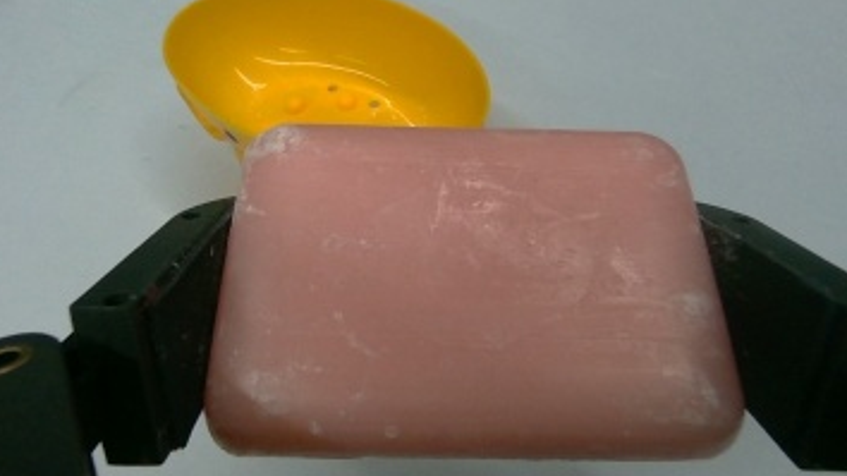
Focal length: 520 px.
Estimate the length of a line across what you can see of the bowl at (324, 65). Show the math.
Physical size ≈ 10.5 cm
Opposite edges: (173, 75), (465, 43)
Size in the image = √((465 - 173)² + (75 - 43)²) = 294 px
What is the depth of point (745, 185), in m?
0.207
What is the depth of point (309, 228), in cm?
7.8
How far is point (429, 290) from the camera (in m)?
0.074
